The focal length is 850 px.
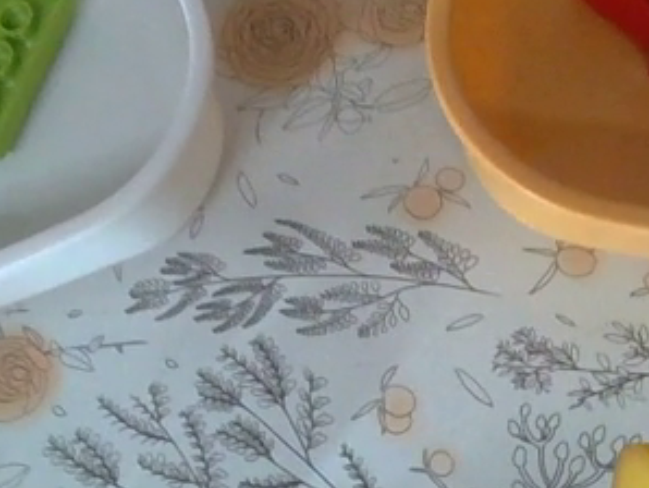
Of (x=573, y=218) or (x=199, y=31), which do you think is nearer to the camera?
(x=573, y=218)

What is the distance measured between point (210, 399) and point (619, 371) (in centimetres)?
11.8

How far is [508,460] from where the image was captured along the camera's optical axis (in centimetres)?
24.3

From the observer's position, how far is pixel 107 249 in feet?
0.764

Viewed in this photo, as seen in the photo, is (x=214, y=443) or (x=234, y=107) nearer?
(x=214, y=443)

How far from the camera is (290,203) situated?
26.9 centimetres

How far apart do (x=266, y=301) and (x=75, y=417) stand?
0.223 ft

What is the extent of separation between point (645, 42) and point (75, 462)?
0.214m

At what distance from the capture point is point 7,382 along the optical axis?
0.870 feet

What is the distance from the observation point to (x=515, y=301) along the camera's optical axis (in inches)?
9.98

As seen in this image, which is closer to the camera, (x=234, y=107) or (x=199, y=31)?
(x=199, y=31)

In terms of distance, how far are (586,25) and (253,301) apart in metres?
0.136

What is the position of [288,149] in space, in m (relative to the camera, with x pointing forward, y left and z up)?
(0.274, 0.012, 0.031)

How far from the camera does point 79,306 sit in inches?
10.59

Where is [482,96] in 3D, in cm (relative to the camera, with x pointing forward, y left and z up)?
(26.4, -4.9, 4.6)

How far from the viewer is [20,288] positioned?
23.1 centimetres

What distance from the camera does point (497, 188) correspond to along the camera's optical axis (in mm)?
235
